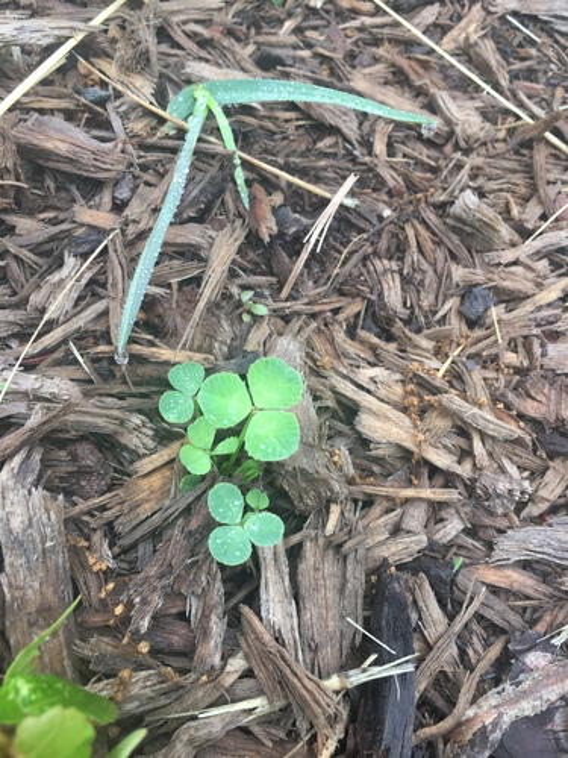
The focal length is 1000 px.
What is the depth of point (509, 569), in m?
0.27
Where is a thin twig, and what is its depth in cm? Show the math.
Pixel: (317, 234)
Endpoints: (280, 299), (352, 175)
Size in the image = √((352 - 280)² + (299 - 175)²) = 143 px
Physical size ≈ 4.2 cm
Depth = focal length · physical size / size in the image = 1000 · 4.2 / 143 = 29.4 cm
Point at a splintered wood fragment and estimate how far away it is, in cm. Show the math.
Pixel: (311, 454)
Endpoints: (287, 335), (317, 508)
Size in the image = √((317 - 287)² + (508 - 335)²) = 176 px
Physical size ≈ 4.5 cm
Depth = focal length · physical size / size in the image = 1000 · 4.5 / 176 = 25.6 cm
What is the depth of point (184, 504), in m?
0.25
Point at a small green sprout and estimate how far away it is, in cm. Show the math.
Pixel: (238, 447)
Endpoints: (232, 373), (241, 563)
Size in the image = √((241 - 232)² + (563 - 373)²) = 190 px
Physical size ≈ 4.7 cm
Depth = focal length · physical size / size in the image = 1000 · 4.7 / 190 = 24.7 cm
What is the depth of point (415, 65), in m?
0.33
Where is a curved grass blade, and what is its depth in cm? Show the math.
Pixel: (161, 226)
Endpoints: (115, 360), (206, 93)
Size in the image = √((206 - 115)² + (360 - 93)²) = 282 px
Physical size ≈ 7.5 cm
Depth = focal length · physical size / size in the image = 1000 · 7.5 / 282 = 26.6 cm
